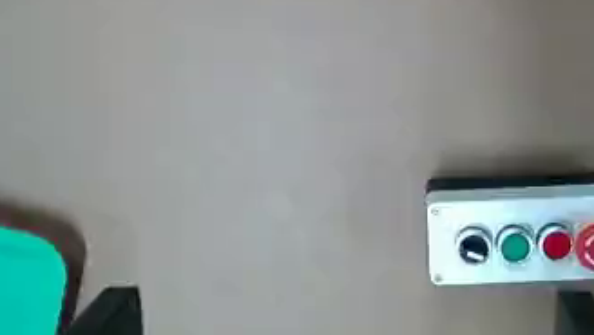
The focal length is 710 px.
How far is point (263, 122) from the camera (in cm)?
63.5
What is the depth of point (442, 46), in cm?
62.0
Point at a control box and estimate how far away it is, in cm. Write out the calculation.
Location: (493, 234)
Endpoints: (530, 184), (534, 282)
Span in the image = sqrt((534 - 530)^2 + (282 - 184)^2) = 98 px
True span: about 7.8 cm
Distance = focal length * true span / span in the image = 710 * 7.8 / 98 = 56.5 cm
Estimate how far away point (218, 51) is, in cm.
62.7
